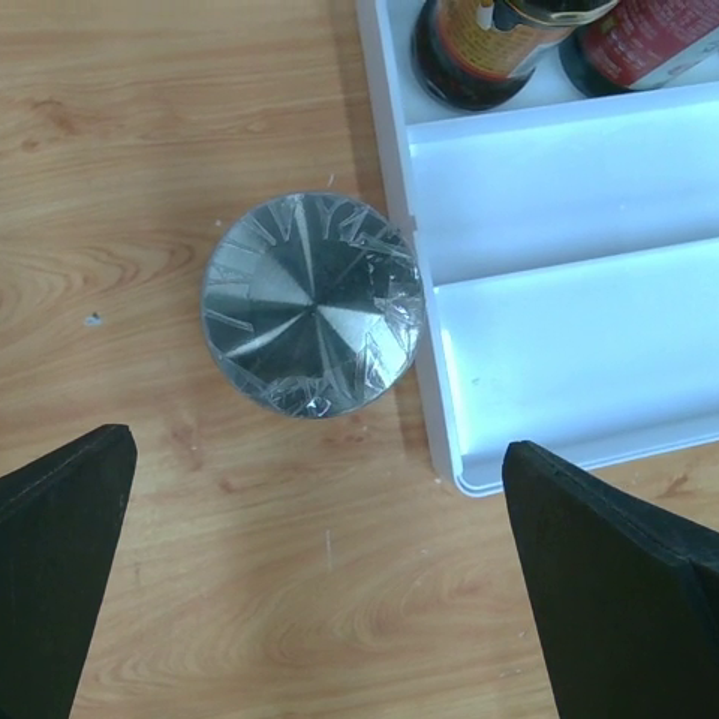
Relative to the gripper, how far over to the left or right is the black-capped bottle at (481,38)?
[a] right 6.7 centimeters
[b] left 6.7 centimeters
a
I want to know how far the black-capped bottle at (481,38) is from the camera.
[a] 70.5 centimeters
[b] 17.4 centimeters
[c] 44.2 centimeters
[d] 27.8 centimeters
d
